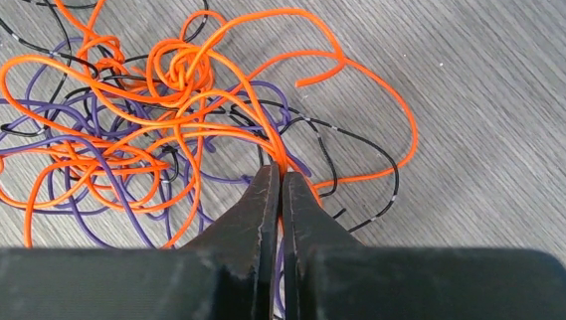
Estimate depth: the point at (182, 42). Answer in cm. 19.1 cm
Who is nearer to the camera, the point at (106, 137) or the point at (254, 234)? the point at (254, 234)
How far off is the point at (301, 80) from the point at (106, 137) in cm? 9.4 cm
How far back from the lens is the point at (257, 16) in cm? 19.8 cm
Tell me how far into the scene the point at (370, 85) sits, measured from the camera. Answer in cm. 19.5 cm
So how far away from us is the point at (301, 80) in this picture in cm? 20.0 cm
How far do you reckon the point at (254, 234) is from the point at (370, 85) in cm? 12.5 cm
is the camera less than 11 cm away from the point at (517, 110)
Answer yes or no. no
